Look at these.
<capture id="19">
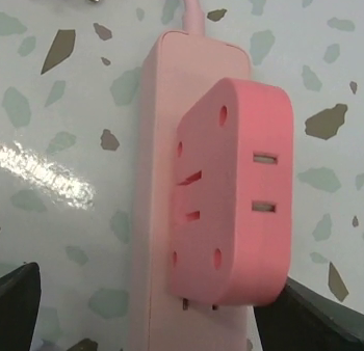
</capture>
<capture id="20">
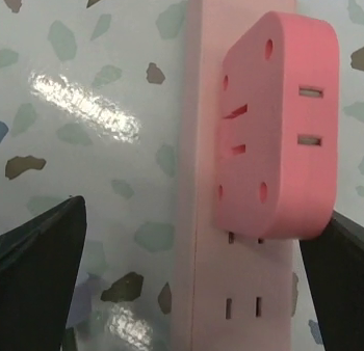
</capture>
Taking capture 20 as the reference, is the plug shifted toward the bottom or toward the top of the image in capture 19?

toward the bottom

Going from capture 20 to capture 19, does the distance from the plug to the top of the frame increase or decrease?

increase

